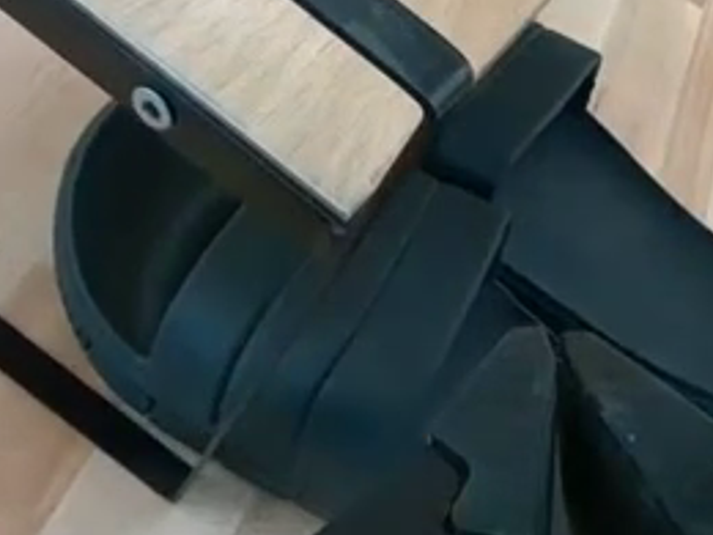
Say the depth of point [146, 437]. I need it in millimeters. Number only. 254
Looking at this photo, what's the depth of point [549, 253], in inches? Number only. 11.5
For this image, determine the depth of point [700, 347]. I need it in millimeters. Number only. 292
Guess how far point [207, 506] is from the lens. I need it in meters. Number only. 0.252
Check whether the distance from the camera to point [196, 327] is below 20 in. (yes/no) yes
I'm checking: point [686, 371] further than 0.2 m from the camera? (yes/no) yes
